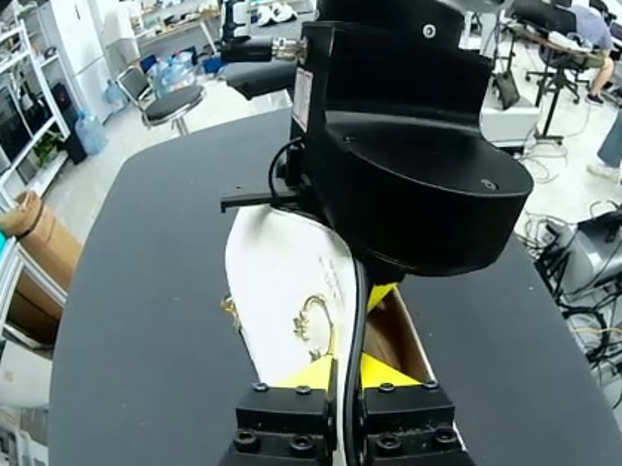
Query: How much further from the camera does pixel (201, 198) appear to be than pixel (106, 362) (cm)?
Result: 18.1
Query: how far away is pixel (566, 152) from the camera in this shot
(in cm)
Result: 161.6
Query: What distance is there between pixel (218, 193) and pixel (106, 362) (cm)?
Result: 31.4
Query: How far would I have to move to get from pixel (201, 198) to pixel (465, 8) in a straight line (cm)?
Result: 48.0
Query: Give me the range from the camera to pixel (368, 125). (in cm)
Result: 9.8
